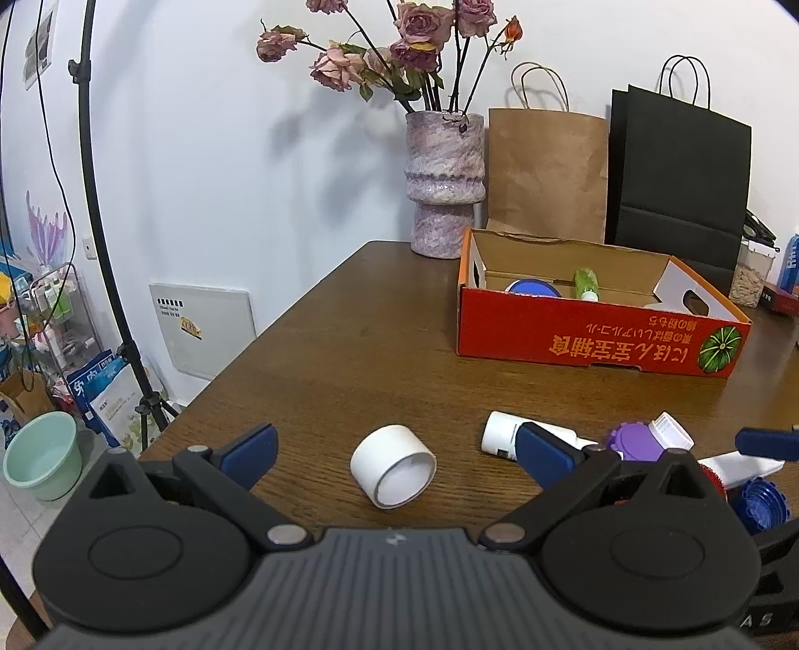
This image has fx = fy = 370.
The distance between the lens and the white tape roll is 18.4 cm.
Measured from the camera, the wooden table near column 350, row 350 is 35.9 cm away.
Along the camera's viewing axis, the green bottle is 44.7 cm out.
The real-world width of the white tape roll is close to 4.2 cm.
